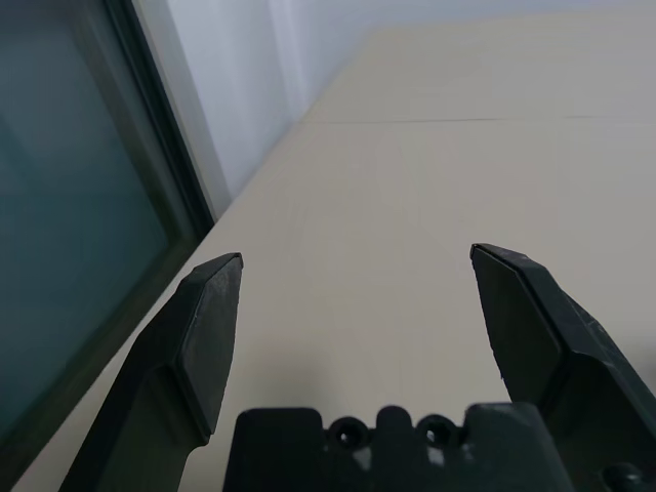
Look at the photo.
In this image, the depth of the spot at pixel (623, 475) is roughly 6.1 cm.
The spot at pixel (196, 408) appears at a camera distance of 8.5 cm.
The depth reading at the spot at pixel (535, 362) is 8.7 cm.
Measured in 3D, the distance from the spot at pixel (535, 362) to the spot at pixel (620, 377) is 1.8 cm.
